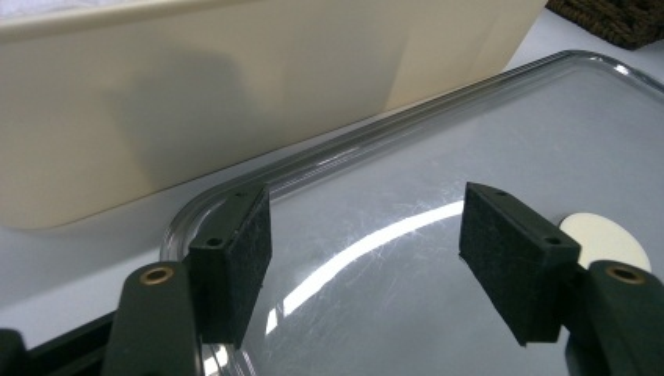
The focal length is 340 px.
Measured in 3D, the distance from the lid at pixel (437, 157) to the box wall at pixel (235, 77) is 10 cm.
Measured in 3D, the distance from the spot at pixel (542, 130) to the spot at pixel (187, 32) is 18 cm.
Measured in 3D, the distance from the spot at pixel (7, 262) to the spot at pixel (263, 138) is 10 cm.
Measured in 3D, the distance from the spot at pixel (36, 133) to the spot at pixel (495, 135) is 19 cm.
